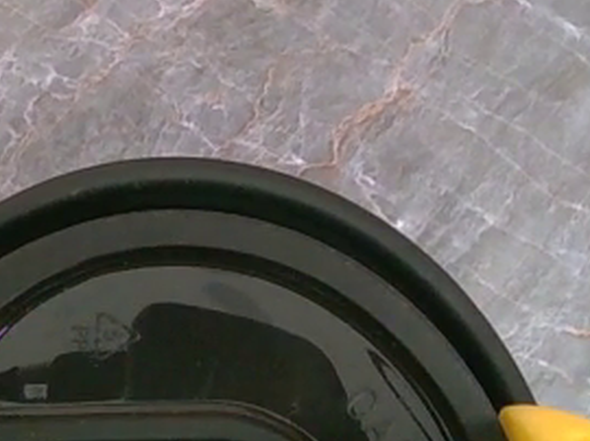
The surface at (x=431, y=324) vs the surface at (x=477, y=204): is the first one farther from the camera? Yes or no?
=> no
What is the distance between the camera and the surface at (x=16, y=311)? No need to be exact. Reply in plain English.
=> Roughly 90 mm.
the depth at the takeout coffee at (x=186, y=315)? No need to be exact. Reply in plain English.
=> Close to 94 mm.
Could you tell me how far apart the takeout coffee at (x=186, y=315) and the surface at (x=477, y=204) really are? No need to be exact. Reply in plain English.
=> Best guess: 143 mm.
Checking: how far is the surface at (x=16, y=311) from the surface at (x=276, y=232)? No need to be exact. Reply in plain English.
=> The distance is about 30 mm.
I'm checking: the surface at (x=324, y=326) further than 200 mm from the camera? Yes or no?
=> no
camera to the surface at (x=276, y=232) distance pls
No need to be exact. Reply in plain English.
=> Estimated at 97 mm.
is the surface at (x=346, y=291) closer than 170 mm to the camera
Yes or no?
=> yes
